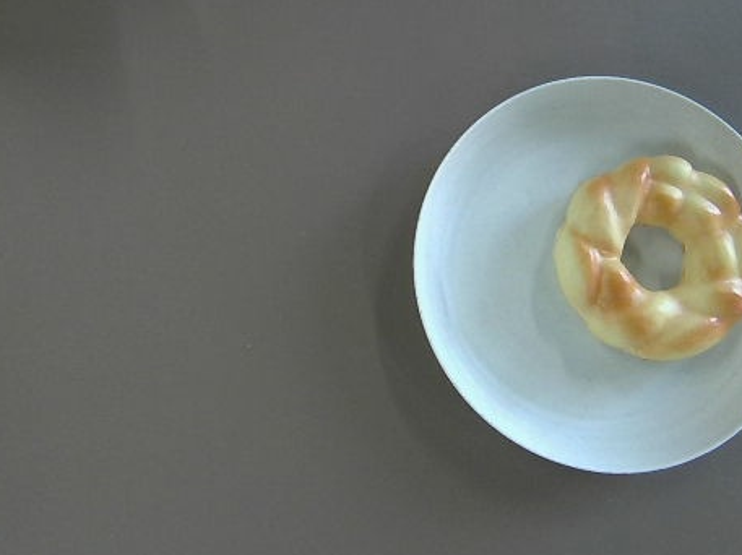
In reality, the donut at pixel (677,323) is 4.1 inches wide.
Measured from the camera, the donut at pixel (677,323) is 14.8 inches away.
